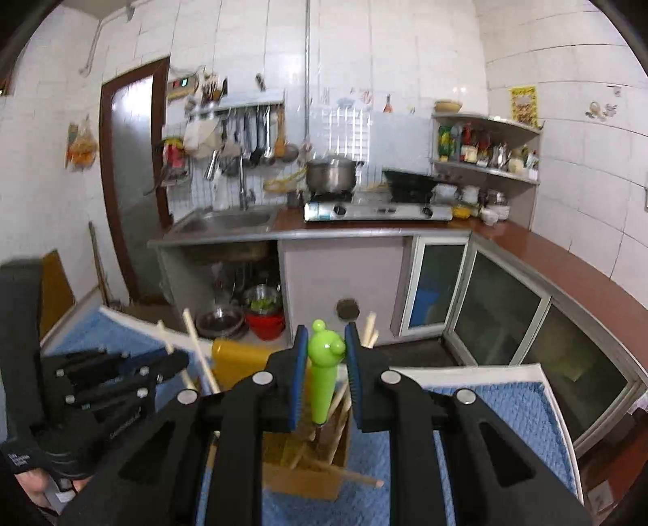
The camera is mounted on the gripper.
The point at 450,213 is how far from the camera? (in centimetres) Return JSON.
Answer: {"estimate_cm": 109.3}
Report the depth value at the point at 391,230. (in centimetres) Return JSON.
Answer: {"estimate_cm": 101.4}
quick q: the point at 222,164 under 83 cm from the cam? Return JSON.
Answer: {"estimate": false}
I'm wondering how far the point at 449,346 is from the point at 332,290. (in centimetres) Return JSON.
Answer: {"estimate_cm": 77.7}
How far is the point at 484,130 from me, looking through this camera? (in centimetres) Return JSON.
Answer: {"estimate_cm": 119.4}
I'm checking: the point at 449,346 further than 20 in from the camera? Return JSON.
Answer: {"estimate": true}
